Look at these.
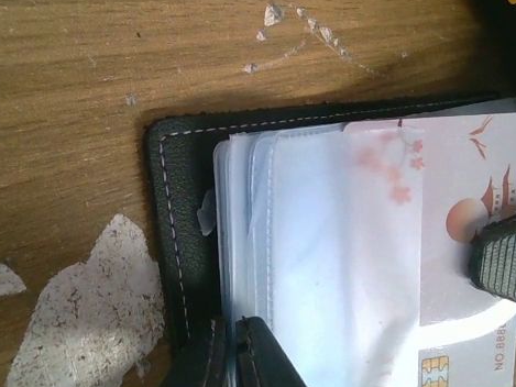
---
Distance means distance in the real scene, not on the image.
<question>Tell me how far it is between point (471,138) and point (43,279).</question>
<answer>Approximately 125 millimetres.</answer>
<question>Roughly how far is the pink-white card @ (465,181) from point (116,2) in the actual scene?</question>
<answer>Roughly 108 millimetres.</answer>
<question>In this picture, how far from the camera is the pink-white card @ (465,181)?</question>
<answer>Looks like 133 millimetres.</answer>
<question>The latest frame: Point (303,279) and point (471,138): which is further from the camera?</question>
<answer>Point (471,138).</answer>
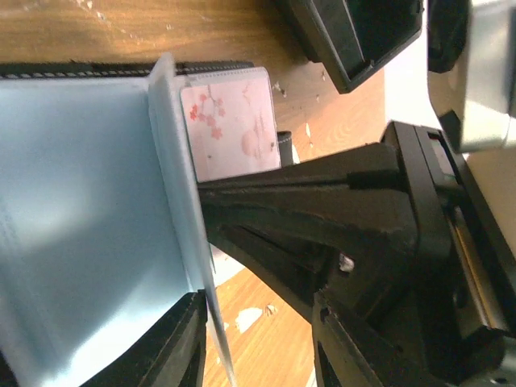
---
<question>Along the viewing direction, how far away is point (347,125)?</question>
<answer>356 millimetres.</answer>
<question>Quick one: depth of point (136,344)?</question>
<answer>About 62 millimetres from the camera.</answer>
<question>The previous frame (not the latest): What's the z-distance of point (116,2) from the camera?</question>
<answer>Looks like 81 millimetres.</answer>
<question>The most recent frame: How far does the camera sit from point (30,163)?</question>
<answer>About 77 millimetres.</answer>
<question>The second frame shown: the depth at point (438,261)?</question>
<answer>86 millimetres, roughly.</answer>
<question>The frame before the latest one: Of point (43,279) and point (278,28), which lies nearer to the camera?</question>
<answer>Point (43,279), it seems.</answer>
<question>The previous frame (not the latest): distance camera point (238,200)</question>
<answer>I'd say 91 millimetres.</answer>
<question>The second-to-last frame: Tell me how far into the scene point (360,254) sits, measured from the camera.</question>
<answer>About 114 millimetres from the camera.</answer>
